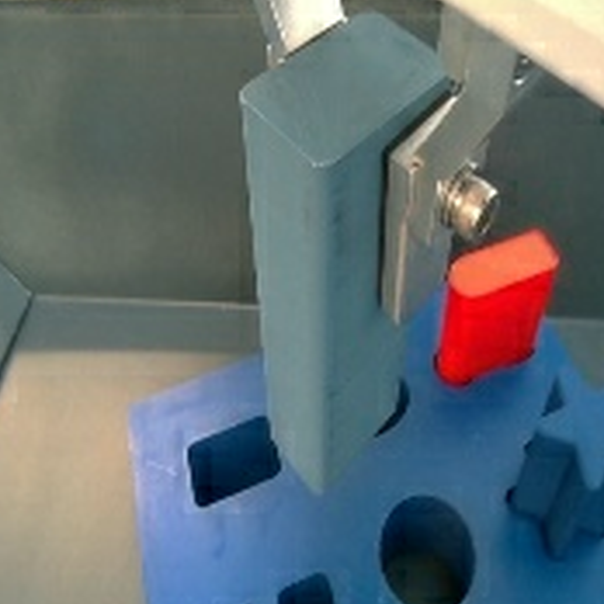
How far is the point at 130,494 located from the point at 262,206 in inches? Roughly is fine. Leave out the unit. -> 9
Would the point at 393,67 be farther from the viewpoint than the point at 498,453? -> no
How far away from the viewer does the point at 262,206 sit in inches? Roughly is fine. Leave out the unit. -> 5
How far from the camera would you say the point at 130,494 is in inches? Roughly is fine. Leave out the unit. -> 13
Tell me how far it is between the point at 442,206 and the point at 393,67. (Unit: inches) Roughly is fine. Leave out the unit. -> 1
